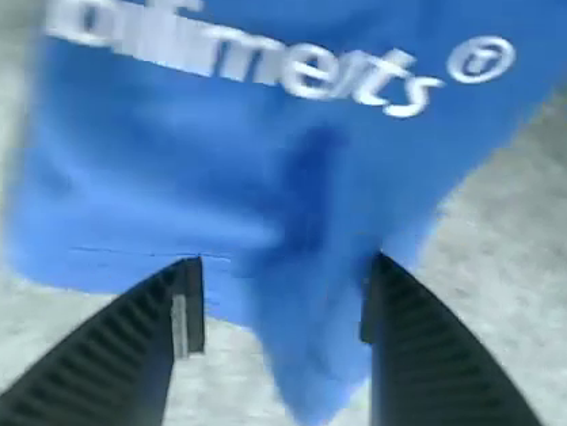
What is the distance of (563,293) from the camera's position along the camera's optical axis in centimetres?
20.9

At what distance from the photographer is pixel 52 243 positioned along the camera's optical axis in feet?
0.59

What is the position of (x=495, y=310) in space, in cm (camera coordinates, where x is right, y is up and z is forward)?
(6.9, -3.1, 21.0)

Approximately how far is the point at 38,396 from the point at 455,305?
150 mm

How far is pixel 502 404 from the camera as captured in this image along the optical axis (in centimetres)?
9.0

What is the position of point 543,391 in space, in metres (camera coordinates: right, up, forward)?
(0.090, -0.061, 0.225)

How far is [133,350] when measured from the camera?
102 mm

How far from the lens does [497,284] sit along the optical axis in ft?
0.67

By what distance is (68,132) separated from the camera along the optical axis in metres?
0.16

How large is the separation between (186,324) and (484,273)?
0.382ft

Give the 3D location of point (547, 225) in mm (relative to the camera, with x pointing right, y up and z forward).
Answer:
(81, -4, 197)

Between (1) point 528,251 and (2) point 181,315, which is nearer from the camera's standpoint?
(2) point 181,315

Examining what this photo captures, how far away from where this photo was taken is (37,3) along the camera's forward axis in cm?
15.2

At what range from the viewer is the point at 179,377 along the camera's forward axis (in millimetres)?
213

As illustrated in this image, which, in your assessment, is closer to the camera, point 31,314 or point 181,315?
point 181,315

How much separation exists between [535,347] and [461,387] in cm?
13.8

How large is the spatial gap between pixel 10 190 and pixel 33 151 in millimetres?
17

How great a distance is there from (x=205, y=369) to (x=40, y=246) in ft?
0.23

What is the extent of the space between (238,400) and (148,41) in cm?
13.1

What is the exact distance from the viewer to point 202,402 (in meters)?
0.22
